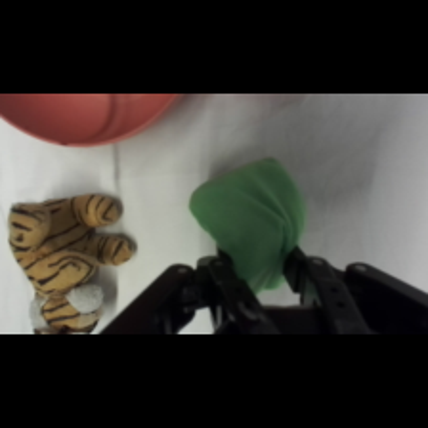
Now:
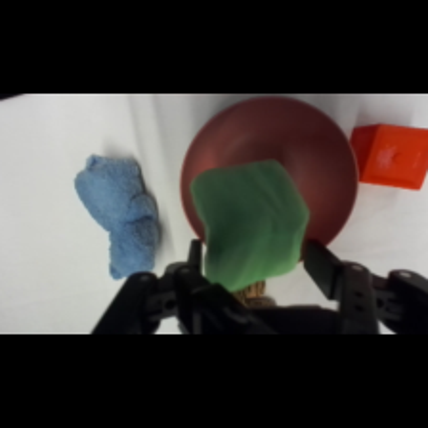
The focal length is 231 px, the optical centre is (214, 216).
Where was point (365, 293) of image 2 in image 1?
on the gripper
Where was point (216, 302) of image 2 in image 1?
on the gripper
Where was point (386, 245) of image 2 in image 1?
[289, 165]
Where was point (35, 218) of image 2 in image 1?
out of view
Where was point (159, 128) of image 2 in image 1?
out of view
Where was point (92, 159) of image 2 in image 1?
out of view
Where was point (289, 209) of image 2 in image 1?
moved
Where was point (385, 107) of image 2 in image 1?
out of view
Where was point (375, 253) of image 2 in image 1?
hidden
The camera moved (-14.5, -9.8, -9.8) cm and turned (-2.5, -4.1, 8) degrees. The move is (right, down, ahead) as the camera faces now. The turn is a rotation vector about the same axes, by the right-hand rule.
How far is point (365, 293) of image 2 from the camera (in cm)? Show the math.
Match in image 1: it moves with the camera, so can't triangulate
Depth ≈ 8.8 cm
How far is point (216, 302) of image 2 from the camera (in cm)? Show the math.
Match in image 1: it moves with the camera, so can't triangulate
Depth ≈ 8.0 cm
